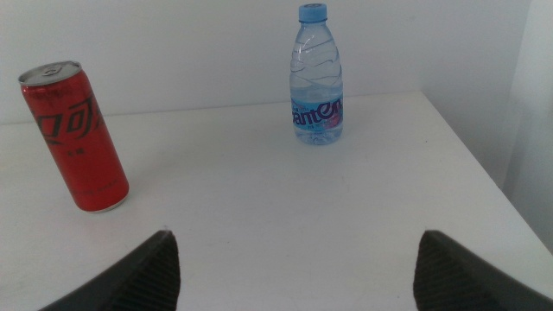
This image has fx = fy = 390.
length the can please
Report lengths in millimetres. 153
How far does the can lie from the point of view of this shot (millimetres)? 367
